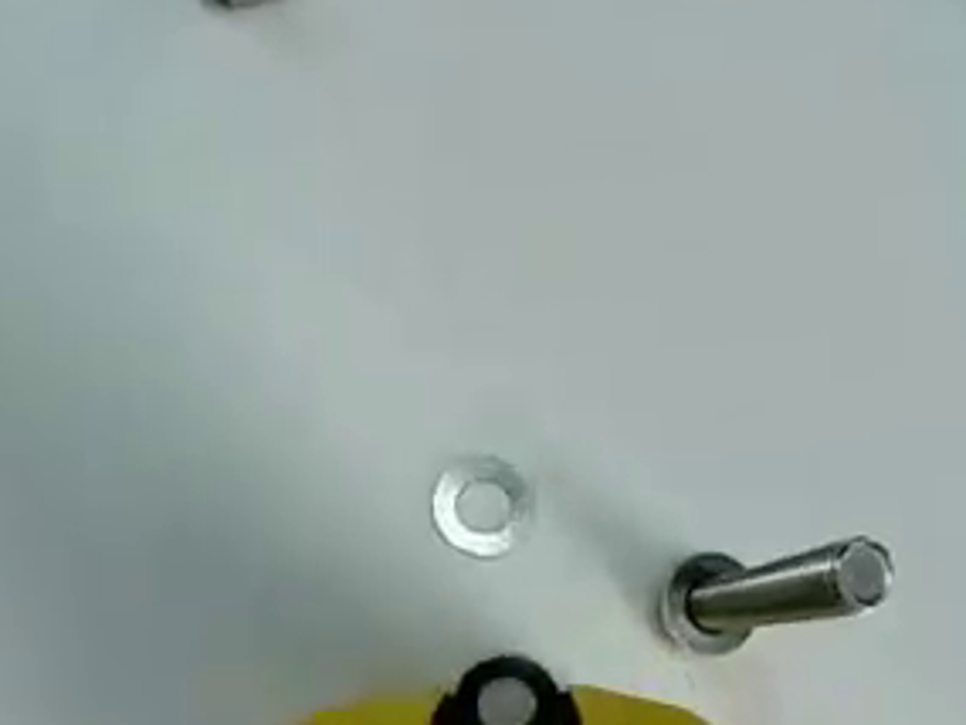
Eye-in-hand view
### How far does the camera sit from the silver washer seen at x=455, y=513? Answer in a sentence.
The distance between the lens and the silver washer seen at x=455, y=513 is 13.5 cm.

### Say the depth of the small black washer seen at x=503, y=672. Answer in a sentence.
The estimated depth of the small black washer seen at x=503, y=672 from the camera is 12.3 cm.

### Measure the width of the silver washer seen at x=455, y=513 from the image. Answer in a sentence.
For the silver washer seen at x=455, y=513, the width is 1.9 cm.

